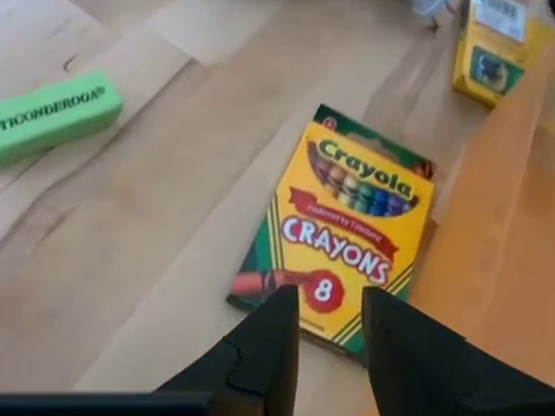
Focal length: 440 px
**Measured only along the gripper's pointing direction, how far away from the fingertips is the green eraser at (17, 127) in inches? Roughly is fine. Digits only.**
3

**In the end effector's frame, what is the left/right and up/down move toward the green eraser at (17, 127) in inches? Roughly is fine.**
5 left, then 1 up

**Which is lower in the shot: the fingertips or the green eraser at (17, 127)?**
the fingertips

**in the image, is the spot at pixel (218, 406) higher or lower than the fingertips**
lower

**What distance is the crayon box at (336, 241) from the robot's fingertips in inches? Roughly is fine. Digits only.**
3

